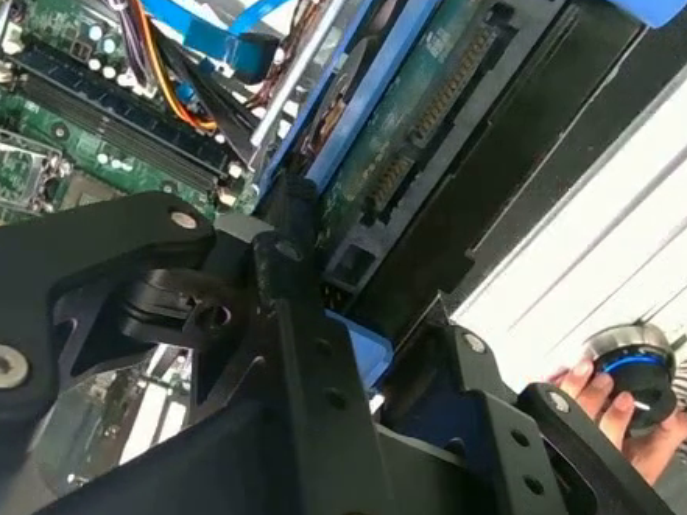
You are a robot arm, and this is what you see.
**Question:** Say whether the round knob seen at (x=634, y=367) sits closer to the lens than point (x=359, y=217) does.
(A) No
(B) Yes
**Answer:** (A)

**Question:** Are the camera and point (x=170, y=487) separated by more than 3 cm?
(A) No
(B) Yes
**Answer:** (B)

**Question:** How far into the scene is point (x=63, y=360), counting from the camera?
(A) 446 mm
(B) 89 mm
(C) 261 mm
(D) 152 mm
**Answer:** (B)

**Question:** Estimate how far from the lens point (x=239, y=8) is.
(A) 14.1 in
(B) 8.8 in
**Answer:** (A)

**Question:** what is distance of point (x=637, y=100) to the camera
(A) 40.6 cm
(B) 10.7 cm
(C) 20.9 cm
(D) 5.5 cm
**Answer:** (C)

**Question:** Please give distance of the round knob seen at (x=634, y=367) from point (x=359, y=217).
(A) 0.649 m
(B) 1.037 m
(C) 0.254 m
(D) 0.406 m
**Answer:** (D)

